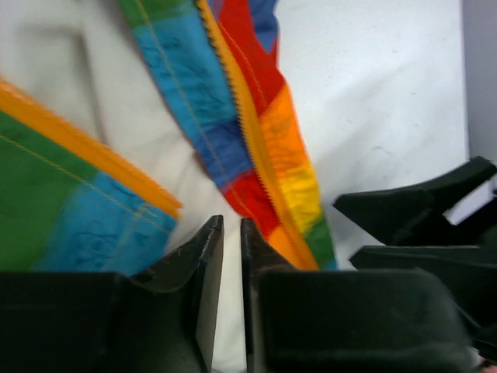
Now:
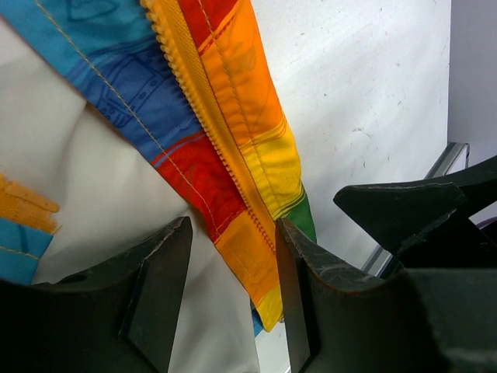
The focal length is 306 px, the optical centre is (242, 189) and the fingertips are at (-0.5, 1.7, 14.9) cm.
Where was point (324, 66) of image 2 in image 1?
[348, 98]
